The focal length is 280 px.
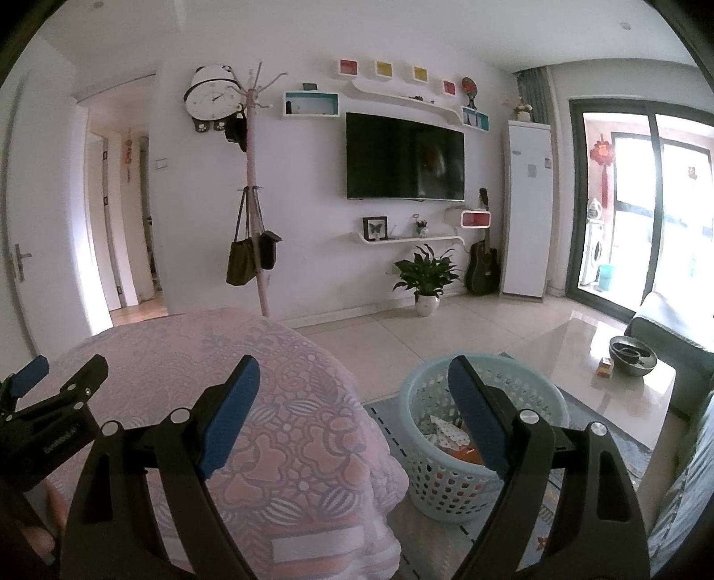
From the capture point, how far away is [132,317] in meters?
2.20

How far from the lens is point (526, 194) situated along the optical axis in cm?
205.4

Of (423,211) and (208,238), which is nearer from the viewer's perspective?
(208,238)

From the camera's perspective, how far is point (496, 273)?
8.177ft

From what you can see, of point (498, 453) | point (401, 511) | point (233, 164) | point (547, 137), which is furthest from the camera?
point (547, 137)

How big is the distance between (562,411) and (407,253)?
1.93m

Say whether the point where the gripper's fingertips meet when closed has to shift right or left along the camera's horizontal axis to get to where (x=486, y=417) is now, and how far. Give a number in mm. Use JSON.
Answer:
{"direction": "right", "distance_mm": 42}

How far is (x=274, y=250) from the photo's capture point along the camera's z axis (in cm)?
154.3

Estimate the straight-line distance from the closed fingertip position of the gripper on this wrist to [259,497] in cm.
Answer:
14.5

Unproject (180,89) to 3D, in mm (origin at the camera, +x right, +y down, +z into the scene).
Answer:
(-1161, -1323, 1156)

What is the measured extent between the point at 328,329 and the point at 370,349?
0.40 m

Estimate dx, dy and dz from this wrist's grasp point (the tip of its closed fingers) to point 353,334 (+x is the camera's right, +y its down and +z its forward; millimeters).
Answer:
(-28, 269, 1767)

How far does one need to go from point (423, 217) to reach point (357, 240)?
603 millimetres

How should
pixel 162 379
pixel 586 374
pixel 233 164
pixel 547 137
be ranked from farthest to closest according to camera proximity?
pixel 547 137 > pixel 233 164 > pixel 586 374 > pixel 162 379

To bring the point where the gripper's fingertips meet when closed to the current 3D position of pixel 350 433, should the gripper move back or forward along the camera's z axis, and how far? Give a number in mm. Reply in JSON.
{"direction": "forward", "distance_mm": 96}

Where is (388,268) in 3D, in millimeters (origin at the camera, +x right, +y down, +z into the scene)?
(240, -167, 2136)

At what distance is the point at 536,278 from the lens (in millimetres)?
2254

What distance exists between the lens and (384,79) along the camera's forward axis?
5.310ft

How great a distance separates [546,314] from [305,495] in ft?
8.26

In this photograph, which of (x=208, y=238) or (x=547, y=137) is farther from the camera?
(x=547, y=137)

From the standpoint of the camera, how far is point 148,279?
8.963ft

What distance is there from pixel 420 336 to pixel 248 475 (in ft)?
5.72

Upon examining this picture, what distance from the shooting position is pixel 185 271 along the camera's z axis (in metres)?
1.57

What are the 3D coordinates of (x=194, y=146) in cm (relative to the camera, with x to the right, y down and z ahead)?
(-103.3, -91.5, 134.5)

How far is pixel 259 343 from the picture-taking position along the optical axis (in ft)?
1.19

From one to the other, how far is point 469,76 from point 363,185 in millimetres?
1660

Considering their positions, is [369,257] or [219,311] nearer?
[219,311]
